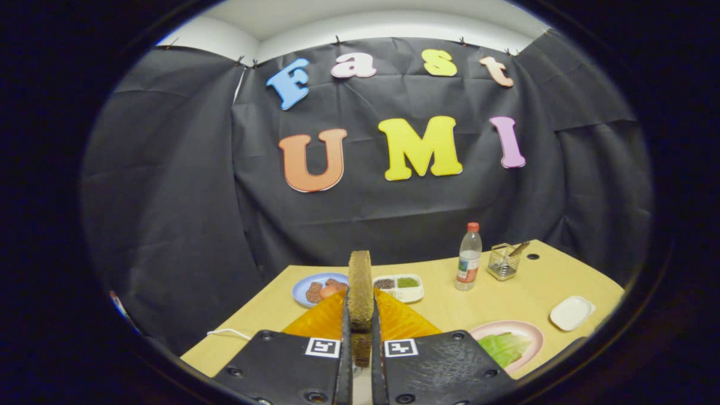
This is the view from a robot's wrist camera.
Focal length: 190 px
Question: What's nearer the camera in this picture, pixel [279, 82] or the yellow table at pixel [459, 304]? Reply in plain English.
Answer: The nearer one is the yellow table at pixel [459, 304].

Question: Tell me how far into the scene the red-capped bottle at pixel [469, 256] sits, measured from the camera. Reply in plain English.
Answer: I'd estimate 44.1 centimetres.

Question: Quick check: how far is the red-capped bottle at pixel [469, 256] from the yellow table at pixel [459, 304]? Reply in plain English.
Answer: approx 15.8 centimetres

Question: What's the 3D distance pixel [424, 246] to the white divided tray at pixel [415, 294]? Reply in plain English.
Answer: roughly 38.5 centimetres

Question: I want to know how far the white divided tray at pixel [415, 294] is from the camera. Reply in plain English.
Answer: About 48.2 centimetres from the camera.

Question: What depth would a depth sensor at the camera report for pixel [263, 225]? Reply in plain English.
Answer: 87.1 centimetres or so.

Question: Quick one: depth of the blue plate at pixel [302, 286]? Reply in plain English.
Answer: Estimated at 57.9 centimetres.

